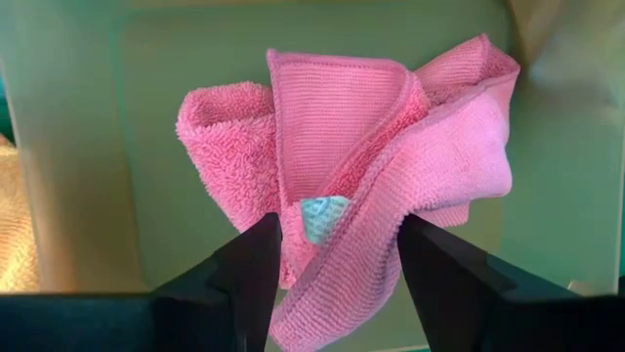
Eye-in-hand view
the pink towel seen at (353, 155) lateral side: Right
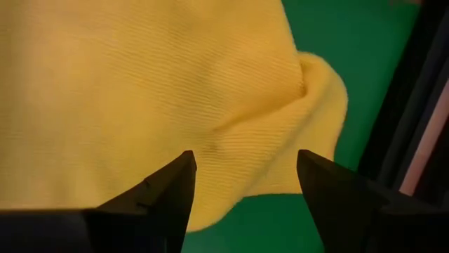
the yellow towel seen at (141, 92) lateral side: Left
